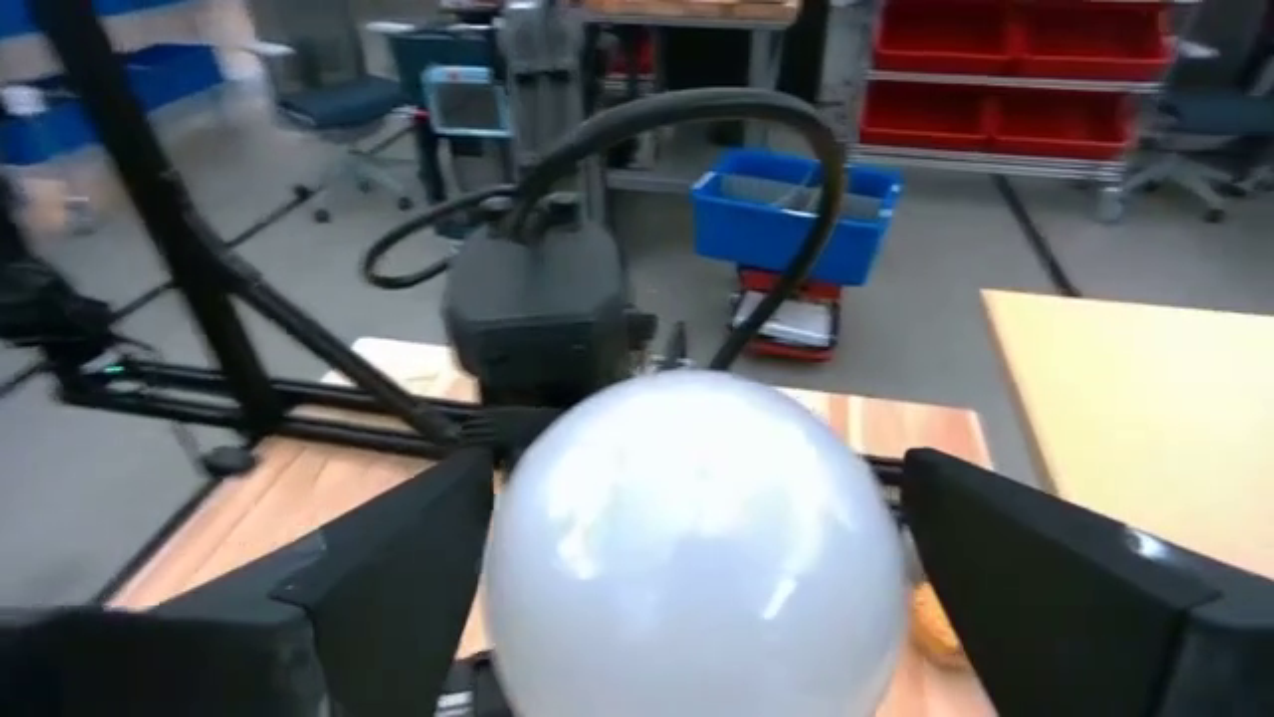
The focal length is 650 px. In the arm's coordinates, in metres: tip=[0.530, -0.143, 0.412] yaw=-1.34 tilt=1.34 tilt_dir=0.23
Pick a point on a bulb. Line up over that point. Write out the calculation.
Bulb: pixel (685, 538)
Going straight down, the gripper lands at: (703, 472)
Offset right in the image: about -0.005 m
Offset up in the image: about -0.021 m
Image right, in the arm's axes = (cos(yaw), sin(yaw)) = (cos(-1.34), sin(-1.34)) = (0.229, -0.973)
Image up, in the arm's axes = (-sin(yaw), cos(yaw)) = (0.973, 0.229)
Move = offset right * image right + offset up * image up = -0.005 * (0.229, -0.973) + (-0.021) * (0.973, 0.229) = (-0.022, 0.000) m
Target = tip + move = (0.530, -0.143) + (-0.022, 0.000) = (0.508, -0.143) m
Distance to move = sqrt((-0.022)^2 + 0.000^2) = 0.022 m
Already lined up (within 0.02 m)? 0.022 >= 0.02, so no
